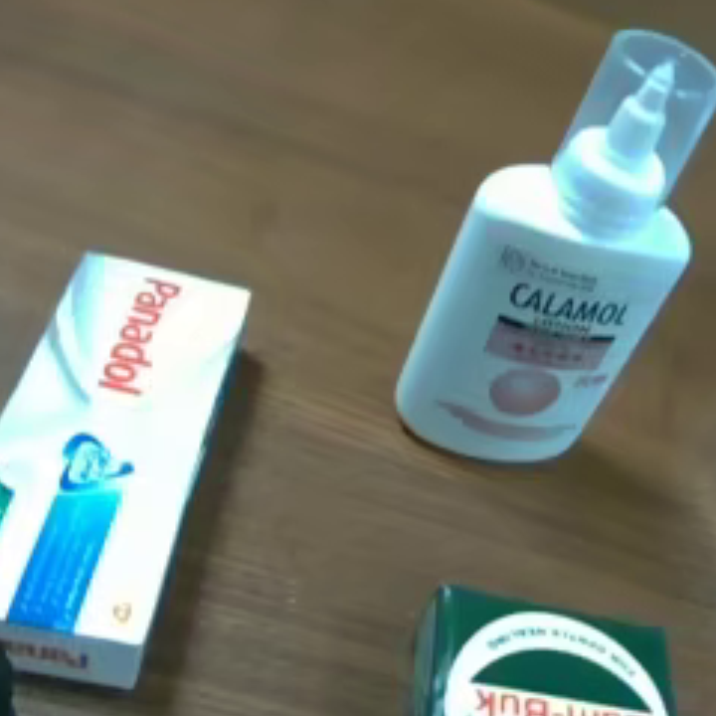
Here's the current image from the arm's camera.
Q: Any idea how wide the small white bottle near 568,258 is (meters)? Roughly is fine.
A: Best guess: 0.06 meters.
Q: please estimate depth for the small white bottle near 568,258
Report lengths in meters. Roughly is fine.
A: Somewhere near 0.25 meters.
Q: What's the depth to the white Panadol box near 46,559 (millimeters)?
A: About 216 millimeters.
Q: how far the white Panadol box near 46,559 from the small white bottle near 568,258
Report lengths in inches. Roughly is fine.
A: About 6 inches, straight-line.
